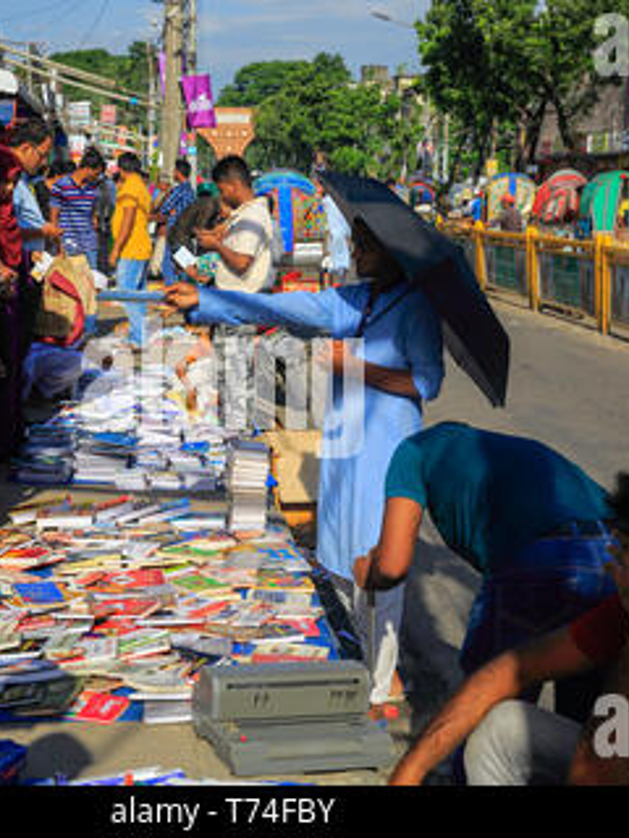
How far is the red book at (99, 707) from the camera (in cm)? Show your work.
Edge pixels: (72, 704), (127, 709)
Physical size ≈ 18.6 cm
Apparent size = sqrt((127 - 72)^2 + (709 - 704)^2) = 55 px
Focal length ≈ 1140 px
Depth = focal length * physical size / apparent size = 1140 * 18.6 / 55 = 385.5 cm
